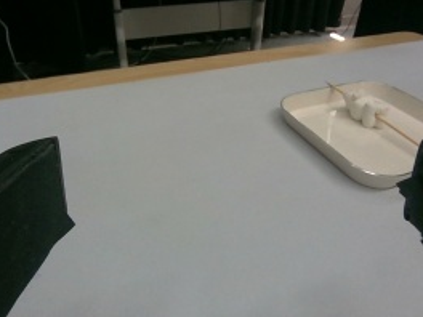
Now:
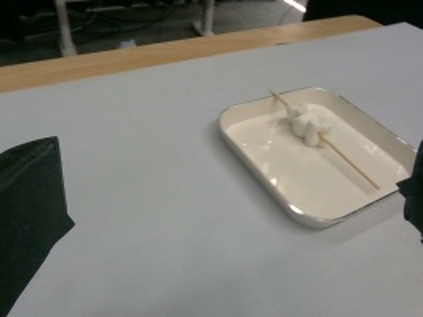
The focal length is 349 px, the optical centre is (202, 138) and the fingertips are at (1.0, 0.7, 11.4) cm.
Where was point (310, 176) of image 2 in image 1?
[370, 149]
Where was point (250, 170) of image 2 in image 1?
[313, 143]
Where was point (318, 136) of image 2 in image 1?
[375, 117]
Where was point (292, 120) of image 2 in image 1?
[349, 107]
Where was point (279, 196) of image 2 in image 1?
[343, 158]
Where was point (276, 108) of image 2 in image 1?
[334, 98]
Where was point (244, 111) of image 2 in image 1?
[304, 98]
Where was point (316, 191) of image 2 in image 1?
[377, 160]
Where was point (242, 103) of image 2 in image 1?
[302, 92]
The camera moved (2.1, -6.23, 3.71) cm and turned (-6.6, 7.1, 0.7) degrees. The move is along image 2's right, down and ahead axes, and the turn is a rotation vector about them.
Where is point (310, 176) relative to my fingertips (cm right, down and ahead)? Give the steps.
Same point in image 1: (370, 149)
Lens distortion: small
Corrected for the turn = (370, 149) rotated by (6.6, -7.1, -0.7) degrees = (320, 107)
Disparity in y = 107 − 176 = -69 px
Pixels from centre = 107 − 138 = -31 px
Depth = (focal length × move down − pixels from centre × move ahead) ÷ disparity = (349 × (-6.23) − (-31) × 3.71) ÷ (-69) = (-2174.27 − (-115.01)) ÷ (-69) = -2059.26 ÷ (-69) = 29.8 cm
Right of the camera = (x − centre x) × depth ÷ focal length = (310 − 202) × 29.8 ÷ 349 = 9.2 cm
Down from the camera = (y − centre y) × depth ÷ focal length = (176 − 138) × 29.8 ÷ 349 = 3.2 cm
From the fingertips = (right, down, depth) − fingertips = (9.2, 3.2, 29.8) − (1.0, 0.7, 11.4) = (8.2, 2.5, 18.4) cm
Between the fingers? no
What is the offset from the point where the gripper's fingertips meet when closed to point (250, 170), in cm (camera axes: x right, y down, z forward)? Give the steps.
Same point in image 1: (313, 143)
Lens distortion: small
Corrected for the turn = (313, 143) rotated by (6.6, -7.1, -0.7) degrees = (267, 102)
Disparity in y = 102 − 170 = -68 px
Pixels from centre = 102 − 138 = -36 px
Depth = (focal length × move down − pixels from centre × move ahead) ÷ disparity = (349 × (-6.23) − (-36) × 3.71) ÷ (-68) = (-2174.27 − (-133.56)) ÷ (-68) = -2040.71 ÷ (-68) = 30.0 cm
Right of the camera = (x − centre x) × depth ÷ focal length = (250 − 202) × 30.0 ÷ 349 = 4.1 cm
Down from the camera = (y − centre y) × depth ÷ focal length = (170 − 138) × 30.0 ÷ 349 = 2.8 cm
From the fingertips = (right, down, depth) − fingertips = (4.1, 2.8, 30.0) − (1.0, 0.7, 11.4) = (3.1, 2.1, 18.6) cm
Between the fingers? no
